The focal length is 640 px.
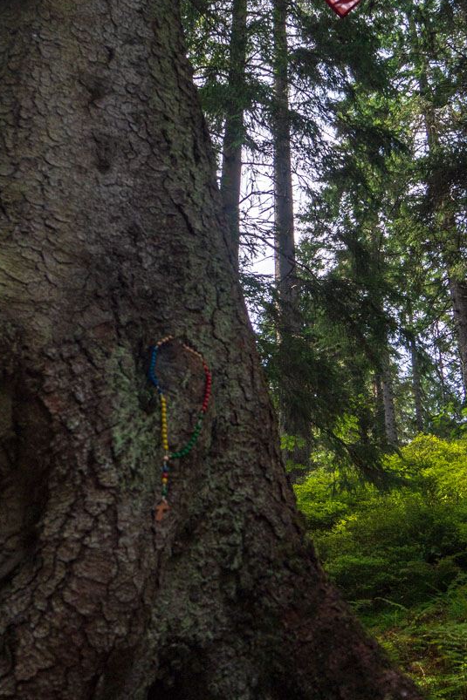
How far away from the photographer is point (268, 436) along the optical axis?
242 centimetres

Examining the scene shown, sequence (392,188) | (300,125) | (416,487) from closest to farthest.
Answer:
(416,487) < (300,125) < (392,188)

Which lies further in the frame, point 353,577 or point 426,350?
point 426,350

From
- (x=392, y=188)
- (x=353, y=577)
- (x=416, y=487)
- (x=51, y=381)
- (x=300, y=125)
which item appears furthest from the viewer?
(x=392, y=188)

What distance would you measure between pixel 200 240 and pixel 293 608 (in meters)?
1.36

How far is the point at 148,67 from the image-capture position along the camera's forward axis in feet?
8.65

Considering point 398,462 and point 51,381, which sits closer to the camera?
point 51,381

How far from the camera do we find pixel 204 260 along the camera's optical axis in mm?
2451

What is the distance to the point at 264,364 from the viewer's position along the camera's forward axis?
5990 millimetres

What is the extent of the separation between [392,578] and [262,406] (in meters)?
3.45

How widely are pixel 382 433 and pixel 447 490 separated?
4.78 ft

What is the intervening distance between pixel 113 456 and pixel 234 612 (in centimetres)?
68

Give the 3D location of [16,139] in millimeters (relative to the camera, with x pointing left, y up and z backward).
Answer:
(778, 758, -2269)

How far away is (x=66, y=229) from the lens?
220cm

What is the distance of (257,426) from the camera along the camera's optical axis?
2395mm

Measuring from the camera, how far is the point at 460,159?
7.69 meters

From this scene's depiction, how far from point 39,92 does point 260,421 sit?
1.48m

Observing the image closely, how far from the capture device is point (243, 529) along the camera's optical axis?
2244 mm

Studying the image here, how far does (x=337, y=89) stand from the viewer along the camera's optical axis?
27.2 ft

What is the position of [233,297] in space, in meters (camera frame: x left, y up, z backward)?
(0.00, 0.21, -2.50)

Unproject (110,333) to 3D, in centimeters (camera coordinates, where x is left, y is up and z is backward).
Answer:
(41, 6, -213)

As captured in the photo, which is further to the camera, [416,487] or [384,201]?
[384,201]

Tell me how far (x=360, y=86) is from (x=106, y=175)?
25.5ft
